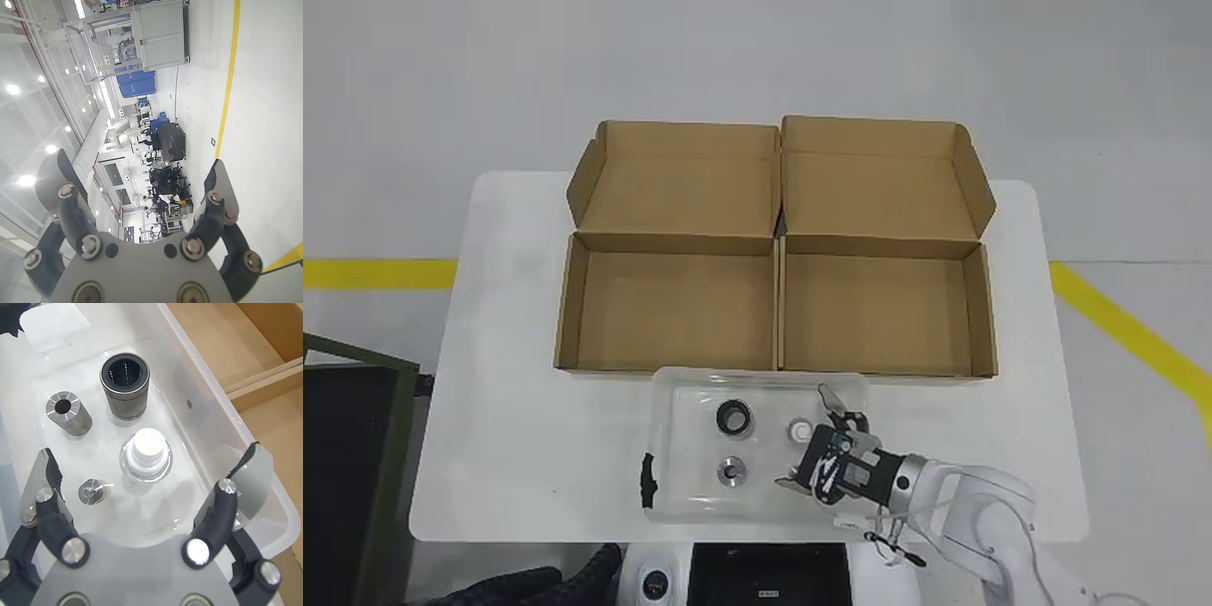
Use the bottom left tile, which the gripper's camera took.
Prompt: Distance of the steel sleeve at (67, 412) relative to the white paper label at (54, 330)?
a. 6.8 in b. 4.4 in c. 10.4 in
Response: b

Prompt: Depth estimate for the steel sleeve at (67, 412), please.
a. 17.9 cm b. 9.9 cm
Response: a

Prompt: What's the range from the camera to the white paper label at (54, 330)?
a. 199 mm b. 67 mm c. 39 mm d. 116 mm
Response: a

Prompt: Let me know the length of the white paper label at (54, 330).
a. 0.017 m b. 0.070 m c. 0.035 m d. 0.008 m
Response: b

